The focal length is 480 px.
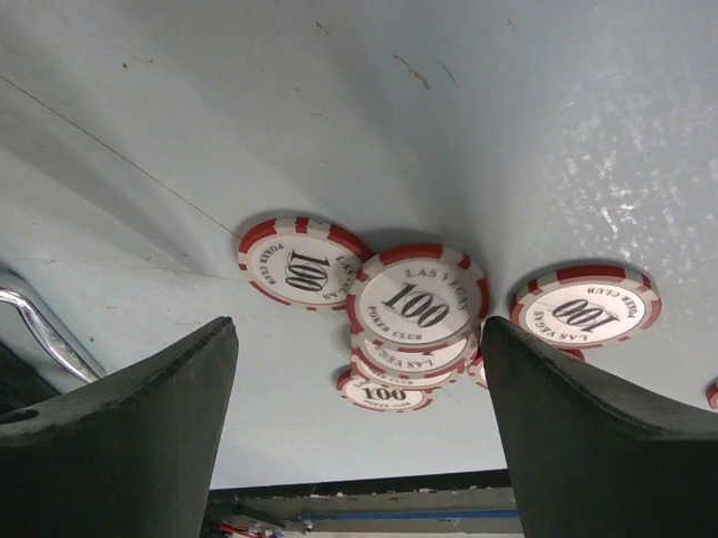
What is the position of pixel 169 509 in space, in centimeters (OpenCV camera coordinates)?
(-3.9, 5.0, 9.9)

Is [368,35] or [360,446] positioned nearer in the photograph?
[368,35]

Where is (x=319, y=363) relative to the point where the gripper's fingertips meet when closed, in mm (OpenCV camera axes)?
(-15, 19, 42)

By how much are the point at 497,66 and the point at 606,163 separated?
0.033m

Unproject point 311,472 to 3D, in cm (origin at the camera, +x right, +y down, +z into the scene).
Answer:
(-3.3, 14.0, 33.1)

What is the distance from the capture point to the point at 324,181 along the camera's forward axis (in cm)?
11.3

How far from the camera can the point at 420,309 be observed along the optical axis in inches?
5.52

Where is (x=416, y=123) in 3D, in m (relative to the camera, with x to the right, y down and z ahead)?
(0.012, -0.029, 0.097)

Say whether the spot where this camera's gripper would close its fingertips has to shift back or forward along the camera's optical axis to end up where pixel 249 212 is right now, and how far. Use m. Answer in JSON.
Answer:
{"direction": "back", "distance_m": 0.025}

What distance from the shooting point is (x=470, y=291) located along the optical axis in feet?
0.444

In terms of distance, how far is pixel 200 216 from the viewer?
0.422ft

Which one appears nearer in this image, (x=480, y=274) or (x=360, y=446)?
(x=480, y=274)

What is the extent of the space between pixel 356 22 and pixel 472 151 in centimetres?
3.5

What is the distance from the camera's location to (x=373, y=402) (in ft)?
0.680

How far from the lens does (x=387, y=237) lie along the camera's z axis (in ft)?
0.413

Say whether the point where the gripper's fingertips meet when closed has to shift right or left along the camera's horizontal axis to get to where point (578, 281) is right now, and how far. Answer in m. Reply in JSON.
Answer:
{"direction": "right", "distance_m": 0.058}

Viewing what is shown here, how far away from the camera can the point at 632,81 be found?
0.084m

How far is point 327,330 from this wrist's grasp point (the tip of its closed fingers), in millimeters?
22

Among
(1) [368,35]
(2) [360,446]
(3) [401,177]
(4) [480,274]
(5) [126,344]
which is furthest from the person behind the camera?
(2) [360,446]

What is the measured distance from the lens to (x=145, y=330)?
18.6 centimetres

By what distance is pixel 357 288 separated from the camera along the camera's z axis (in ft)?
0.442

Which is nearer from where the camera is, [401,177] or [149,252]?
[401,177]

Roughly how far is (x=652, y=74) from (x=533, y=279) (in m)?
0.062

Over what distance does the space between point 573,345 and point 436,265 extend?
59 millimetres

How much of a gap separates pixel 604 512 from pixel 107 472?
0.078 meters

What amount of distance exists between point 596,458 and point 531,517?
4.1cm

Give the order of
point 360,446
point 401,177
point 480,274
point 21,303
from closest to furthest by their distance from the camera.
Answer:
1. point 401,177
2. point 480,274
3. point 21,303
4. point 360,446
